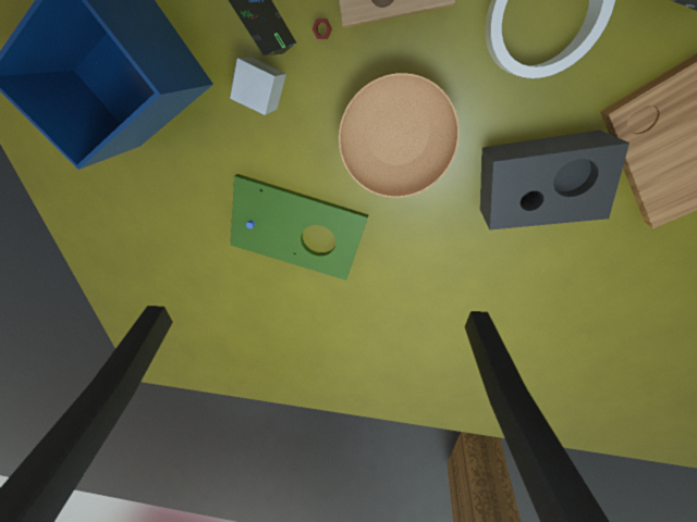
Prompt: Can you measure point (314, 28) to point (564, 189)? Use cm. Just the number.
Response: 29.7

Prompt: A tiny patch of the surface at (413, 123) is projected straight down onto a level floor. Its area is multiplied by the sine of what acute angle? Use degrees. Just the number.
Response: 90

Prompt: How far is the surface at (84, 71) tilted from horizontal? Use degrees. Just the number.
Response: 1

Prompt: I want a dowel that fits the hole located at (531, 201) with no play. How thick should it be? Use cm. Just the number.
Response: 2.2

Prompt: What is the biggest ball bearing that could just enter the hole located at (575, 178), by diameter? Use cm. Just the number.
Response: 3.8

